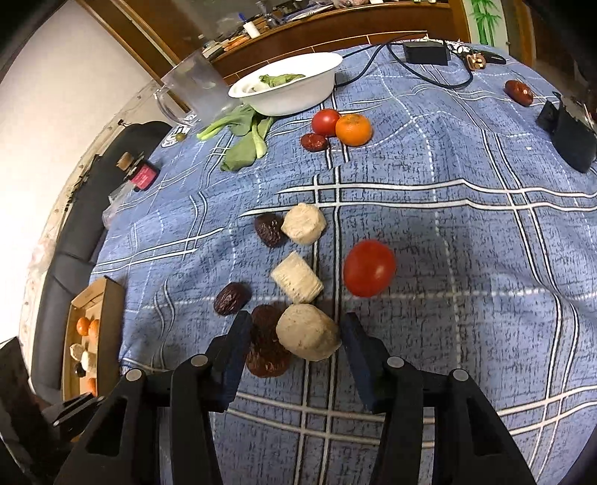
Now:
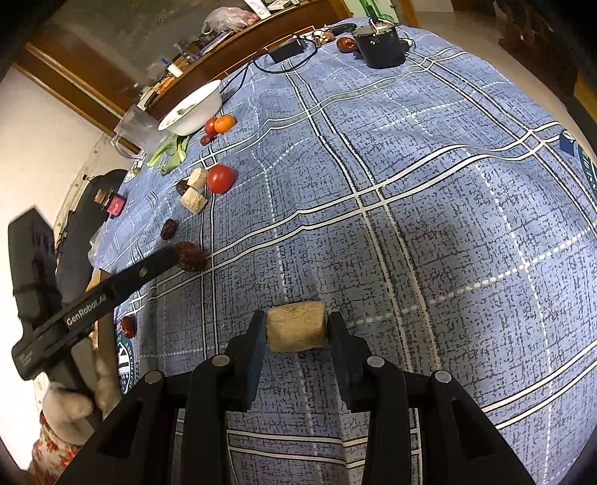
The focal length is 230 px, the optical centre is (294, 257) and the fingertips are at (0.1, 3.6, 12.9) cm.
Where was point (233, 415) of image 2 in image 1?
out of view
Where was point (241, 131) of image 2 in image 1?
[400, 168]
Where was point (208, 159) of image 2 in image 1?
[326, 190]
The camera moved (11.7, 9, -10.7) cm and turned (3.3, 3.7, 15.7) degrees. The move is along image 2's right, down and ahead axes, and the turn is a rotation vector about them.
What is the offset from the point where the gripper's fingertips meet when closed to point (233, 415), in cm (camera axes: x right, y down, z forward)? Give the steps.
Same point in image 1: out of view, so can't triangulate
Depth ≈ 13.8 cm
Right of the camera ≈ -4.6 cm
Down from the camera ≈ 11.8 cm
From the fingertips = (right, down, depth) - fingertips = (-4.6, 11.8, 13.8) - (0.1, 3.6, 12.9) = (-4.7, 8.2, 0.9) cm
Between the fingers? no
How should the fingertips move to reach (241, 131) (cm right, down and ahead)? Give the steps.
Same point in image 1: (400, 168)
Lens distortion: too large to triangulate
Depth ≈ 25.9 cm
Right of the camera ≈ -6.9 cm
Down from the camera ≈ -16.3 cm
From the fingertips = (right, down, depth) - fingertips = (-6.9, -16.3, 25.9) - (0.1, 3.6, 12.9) = (-7.0, -19.9, 13.0) cm
Between the fingers? no
